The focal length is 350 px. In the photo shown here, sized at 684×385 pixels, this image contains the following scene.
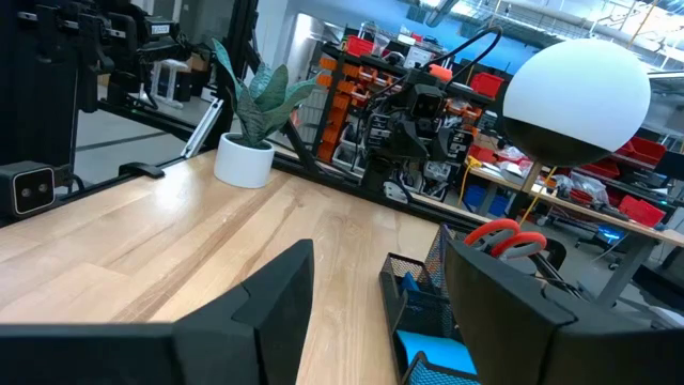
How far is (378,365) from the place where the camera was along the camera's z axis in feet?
1.07

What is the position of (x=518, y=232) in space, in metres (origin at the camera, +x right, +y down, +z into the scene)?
(0.165, 0.036, 0.326)

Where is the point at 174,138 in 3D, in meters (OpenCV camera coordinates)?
(-0.387, -0.127, 0.785)

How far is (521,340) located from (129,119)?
89.2 cm

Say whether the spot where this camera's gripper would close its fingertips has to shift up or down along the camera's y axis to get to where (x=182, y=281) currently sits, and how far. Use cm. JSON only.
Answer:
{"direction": "down", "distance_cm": 6.9}

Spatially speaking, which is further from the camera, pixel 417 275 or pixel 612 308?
pixel 612 308

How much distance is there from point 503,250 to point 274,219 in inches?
12.93

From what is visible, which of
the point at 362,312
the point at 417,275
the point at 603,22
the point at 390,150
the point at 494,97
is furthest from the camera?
the point at 603,22

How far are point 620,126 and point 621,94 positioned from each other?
0.145ft

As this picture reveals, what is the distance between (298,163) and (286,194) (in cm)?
15.8

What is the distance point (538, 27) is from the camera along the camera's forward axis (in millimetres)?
3942

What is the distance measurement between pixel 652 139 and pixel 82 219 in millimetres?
5104

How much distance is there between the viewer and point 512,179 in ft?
7.70

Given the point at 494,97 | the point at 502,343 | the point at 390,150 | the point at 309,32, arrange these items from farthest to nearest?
the point at 309,32
the point at 494,97
the point at 390,150
the point at 502,343

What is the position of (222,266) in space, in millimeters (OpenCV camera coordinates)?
(-136, 81, 386)

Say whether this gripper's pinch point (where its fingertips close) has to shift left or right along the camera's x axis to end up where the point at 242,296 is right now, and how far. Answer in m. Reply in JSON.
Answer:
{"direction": "left", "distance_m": 0.031}

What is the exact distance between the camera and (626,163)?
3.58 meters

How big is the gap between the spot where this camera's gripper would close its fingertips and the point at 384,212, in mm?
616

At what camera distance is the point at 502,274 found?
79 mm

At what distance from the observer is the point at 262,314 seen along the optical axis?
0.06 metres

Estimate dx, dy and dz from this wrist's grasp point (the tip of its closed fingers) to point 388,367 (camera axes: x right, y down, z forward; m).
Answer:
(0.031, 0.146, 0.218)

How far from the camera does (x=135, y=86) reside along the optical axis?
0.76 m

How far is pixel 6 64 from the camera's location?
395 mm

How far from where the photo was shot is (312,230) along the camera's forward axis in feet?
1.77

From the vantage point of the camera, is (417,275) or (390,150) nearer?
(417,275)

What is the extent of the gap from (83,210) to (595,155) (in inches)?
27.14
